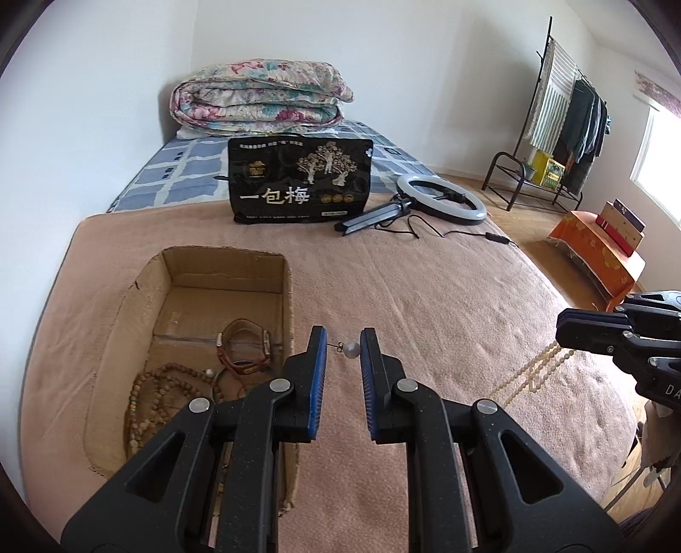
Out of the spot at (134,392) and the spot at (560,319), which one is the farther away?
spot at (134,392)
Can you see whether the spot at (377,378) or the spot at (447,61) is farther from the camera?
spot at (447,61)
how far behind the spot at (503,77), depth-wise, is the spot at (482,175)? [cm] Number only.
65.0
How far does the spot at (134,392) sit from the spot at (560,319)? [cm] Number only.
35.5
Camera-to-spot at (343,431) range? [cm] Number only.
21.0
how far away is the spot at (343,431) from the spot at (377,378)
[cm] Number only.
17.0
